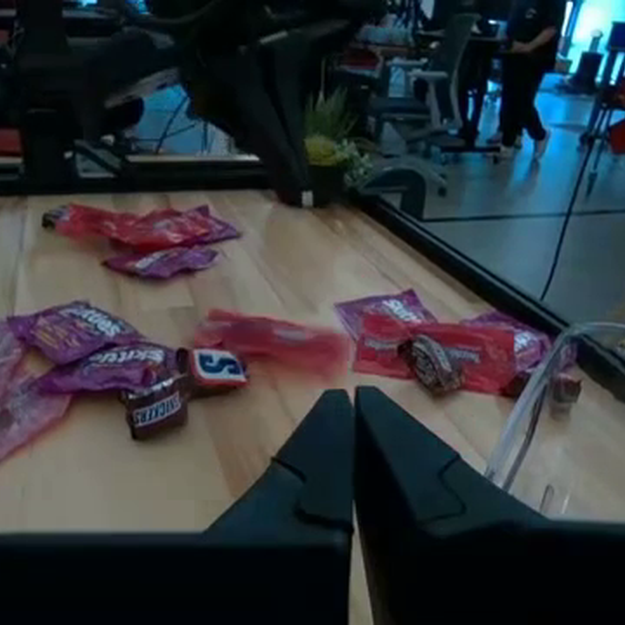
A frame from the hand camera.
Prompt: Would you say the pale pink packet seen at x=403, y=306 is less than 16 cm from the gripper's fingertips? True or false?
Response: False.

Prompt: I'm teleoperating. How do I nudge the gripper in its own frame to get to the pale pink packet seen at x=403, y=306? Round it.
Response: Using the gripper's own axes, the move from the fingertips to the pale pink packet seen at x=403, y=306 is 9 cm right, 10 cm down and 34 cm forward.

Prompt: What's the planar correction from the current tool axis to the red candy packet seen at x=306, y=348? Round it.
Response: To center the red candy packet seen at x=306, y=348 on the tool axis, the gripper moves 1 cm right and 11 cm down.

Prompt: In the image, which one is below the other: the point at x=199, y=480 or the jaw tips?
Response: The point at x=199, y=480 appears below the jaw tips in the image.

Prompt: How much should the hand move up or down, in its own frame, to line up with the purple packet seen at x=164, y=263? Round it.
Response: For the arm to point straight at the purple packet seen at x=164, y=263, its up/down shift in the gripper's frame is 8 cm down.

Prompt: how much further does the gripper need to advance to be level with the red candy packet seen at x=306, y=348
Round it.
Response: In the gripper's forward direction, the gap from the tips to the red candy packet seen at x=306, y=348 measures 27 cm.

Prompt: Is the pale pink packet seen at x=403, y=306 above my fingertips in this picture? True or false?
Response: True.

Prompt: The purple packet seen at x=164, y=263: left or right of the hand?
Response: For alignment with the purple packet seen at x=164, y=263, the direction of travel is left.

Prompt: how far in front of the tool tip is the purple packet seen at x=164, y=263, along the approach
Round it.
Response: Along the gripper's pointing direction, the purple packet seen at x=164, y=263 lies ahead of the fingertips by 39 cm.

